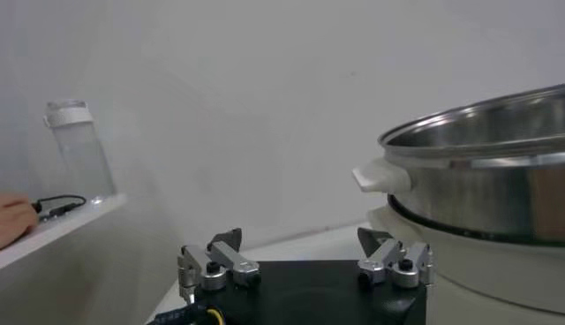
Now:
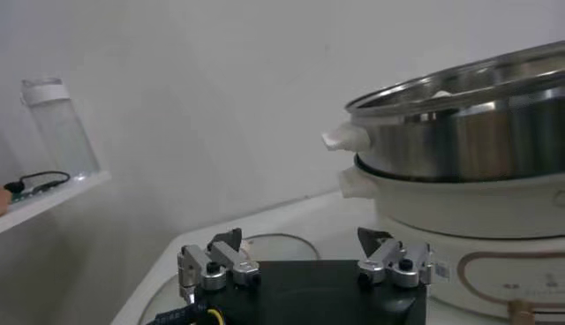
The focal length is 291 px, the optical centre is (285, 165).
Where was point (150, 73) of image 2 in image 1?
[172, 96]
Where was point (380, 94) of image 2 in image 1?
[417, 124]
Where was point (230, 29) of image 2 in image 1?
[254, 53]
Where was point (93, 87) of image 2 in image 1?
[115, 109]
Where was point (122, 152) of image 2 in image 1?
[140, 174]
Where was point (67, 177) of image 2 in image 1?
[83, 200]
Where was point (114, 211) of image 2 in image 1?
[129, 234]
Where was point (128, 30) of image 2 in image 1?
[152, 53]
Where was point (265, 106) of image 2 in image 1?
[287, 131]
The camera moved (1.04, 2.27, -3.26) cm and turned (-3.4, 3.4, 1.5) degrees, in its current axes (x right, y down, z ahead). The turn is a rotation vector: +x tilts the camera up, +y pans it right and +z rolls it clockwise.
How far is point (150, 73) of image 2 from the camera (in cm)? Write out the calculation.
Same point in image 1: (172, 96)
Lens distortion: small
Without the rotation = (172, 96) rotated by (3.4, -3.4, -1.5) degrees = (148, 79)
Parallax in y = 79 − 73 = 6 px, too small to triangulate
Depth by eye ≈ 64.0 cm
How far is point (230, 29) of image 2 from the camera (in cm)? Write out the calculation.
Same point in image 1: (254, 53)
Lens distortion: small
Without the rotation = (254, 53) rotated by (3.4, -3.4, -1.5) degrees = (232, 33)
Parallax in y = 33 − 29 = 4 px, too small to triangulate
Depth by eye ≈ 62.3 cm
